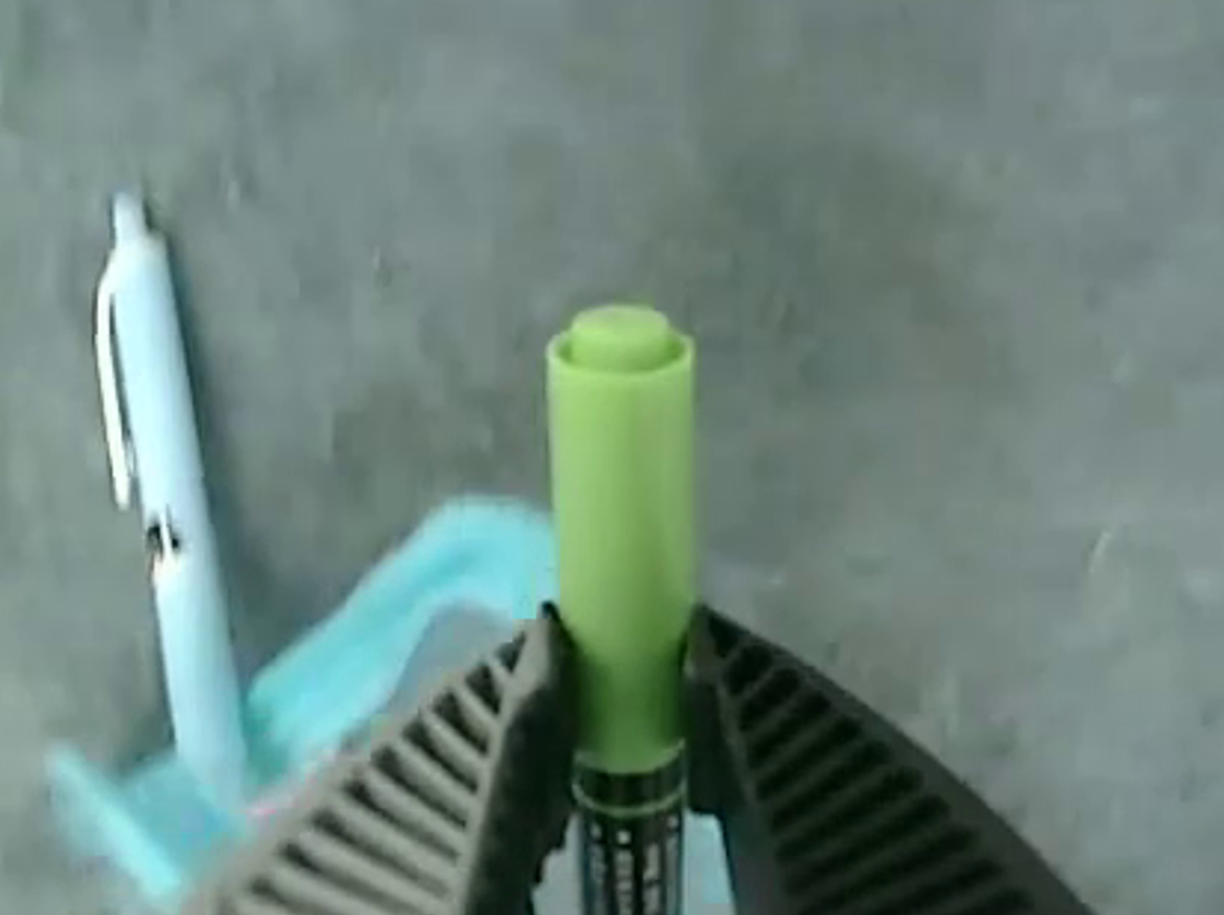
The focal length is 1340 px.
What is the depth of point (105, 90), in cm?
25.1
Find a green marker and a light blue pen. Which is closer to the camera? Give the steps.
Green marker: at (620, 395), depth: about 11.4 cm
Light blue pen: at (140, 342), depth: about 24.7 cm
Comparison: 11.4 < 24.7
Answer: green marker
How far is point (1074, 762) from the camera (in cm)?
26.9
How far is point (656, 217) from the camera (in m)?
0.264
